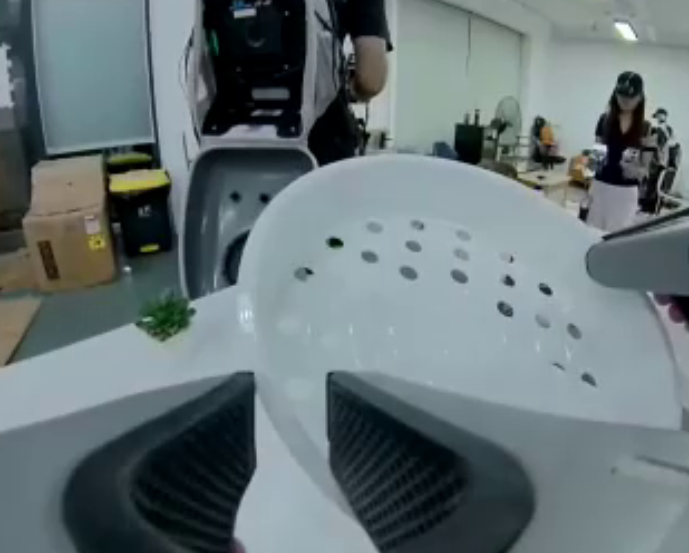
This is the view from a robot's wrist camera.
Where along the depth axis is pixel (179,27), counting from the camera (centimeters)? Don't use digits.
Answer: one hundred seventy-seven centimetres
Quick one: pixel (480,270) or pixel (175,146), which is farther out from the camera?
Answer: pixel (175,146)
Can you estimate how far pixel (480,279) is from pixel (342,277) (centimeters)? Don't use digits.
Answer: seven centimetres
